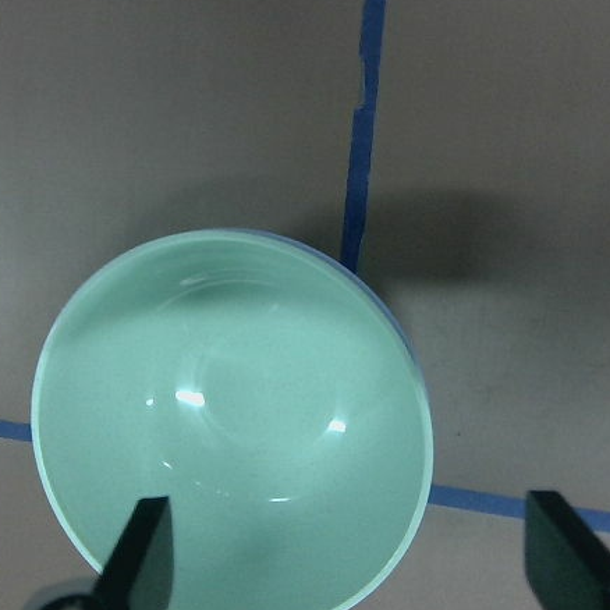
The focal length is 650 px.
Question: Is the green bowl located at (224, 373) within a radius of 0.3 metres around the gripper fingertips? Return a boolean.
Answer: True

